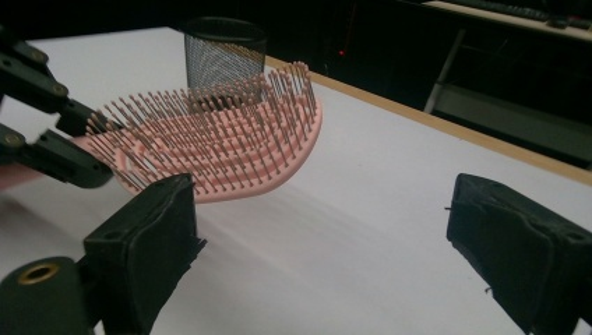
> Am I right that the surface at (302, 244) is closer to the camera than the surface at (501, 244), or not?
no
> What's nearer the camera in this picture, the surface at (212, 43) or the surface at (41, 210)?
the surface at (41, 210)
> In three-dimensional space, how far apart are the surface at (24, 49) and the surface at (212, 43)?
14.1 cm
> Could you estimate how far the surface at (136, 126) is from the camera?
17.1 cm
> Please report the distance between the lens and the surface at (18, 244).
18.7 cm
